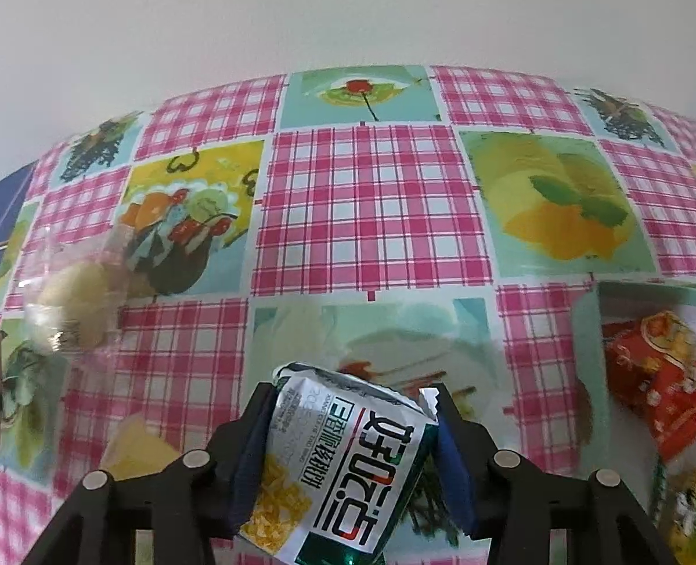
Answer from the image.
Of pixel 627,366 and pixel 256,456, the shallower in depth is pixel 256,456.
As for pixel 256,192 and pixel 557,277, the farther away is pixel 256,192.
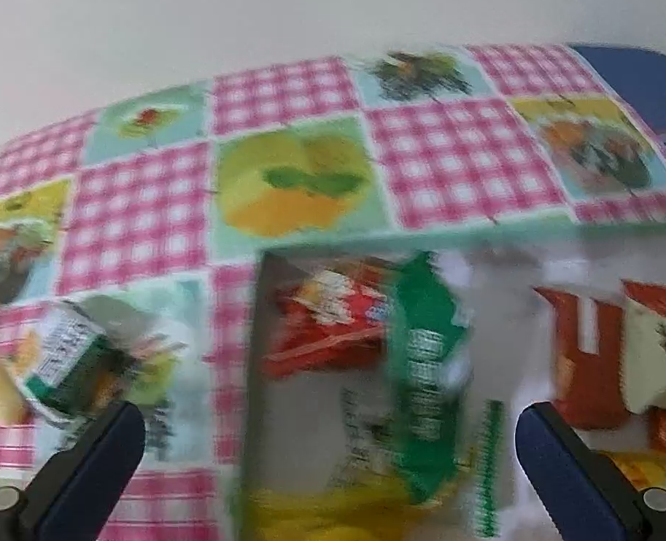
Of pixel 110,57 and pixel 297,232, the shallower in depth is pixel 297,232.
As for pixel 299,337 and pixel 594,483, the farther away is pixel 299,337.
